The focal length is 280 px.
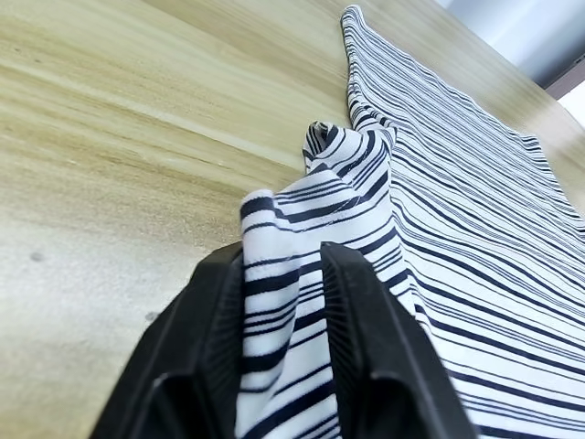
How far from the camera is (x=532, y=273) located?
202 millimetres

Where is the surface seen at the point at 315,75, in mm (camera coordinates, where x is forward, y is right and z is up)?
(225, 17, 130)

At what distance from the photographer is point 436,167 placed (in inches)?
8.47

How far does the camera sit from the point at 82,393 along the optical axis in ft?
0.263

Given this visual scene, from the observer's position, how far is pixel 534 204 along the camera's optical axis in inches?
10.64

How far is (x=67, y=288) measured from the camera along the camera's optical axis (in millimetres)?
88

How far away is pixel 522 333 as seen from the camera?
16.6 cm

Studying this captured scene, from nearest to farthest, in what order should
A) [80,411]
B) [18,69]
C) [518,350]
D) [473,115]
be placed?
[80,411] → [18,69] → [518,350] → [473,115]

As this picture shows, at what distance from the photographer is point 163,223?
0.109 metres

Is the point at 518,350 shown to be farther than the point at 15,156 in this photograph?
Yes

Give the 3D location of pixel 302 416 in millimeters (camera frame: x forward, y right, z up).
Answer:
(85, 2, -56)

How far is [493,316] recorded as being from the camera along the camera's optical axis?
0.160 meters

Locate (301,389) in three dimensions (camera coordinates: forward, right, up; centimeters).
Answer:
(8.8, 0.2, -4.9)

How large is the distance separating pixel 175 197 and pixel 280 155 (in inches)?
2.56

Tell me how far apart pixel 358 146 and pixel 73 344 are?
147 millimetres

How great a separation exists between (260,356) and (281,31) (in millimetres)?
255

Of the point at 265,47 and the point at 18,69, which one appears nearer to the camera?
the point at 18,69

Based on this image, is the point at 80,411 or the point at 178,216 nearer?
the point at 80,411

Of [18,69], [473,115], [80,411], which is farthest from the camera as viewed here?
[473,115]

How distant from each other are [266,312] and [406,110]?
9.12 inches

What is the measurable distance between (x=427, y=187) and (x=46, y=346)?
212mm

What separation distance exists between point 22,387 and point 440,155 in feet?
0.885

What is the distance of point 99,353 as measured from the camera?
0.281 ft
